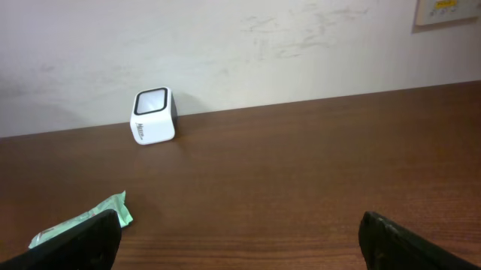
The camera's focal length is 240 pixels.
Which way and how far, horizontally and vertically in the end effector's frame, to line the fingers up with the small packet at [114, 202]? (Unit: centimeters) The alignment correction needed for the small packet at [114, 202] in gripper coordinates is 17.1 centimeters to the left and 15.2 centimeters down.
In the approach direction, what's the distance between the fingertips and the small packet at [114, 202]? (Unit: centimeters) The fingertips would come level with the small packet at [114, 202] after a forward move of 19.0 centimeters.
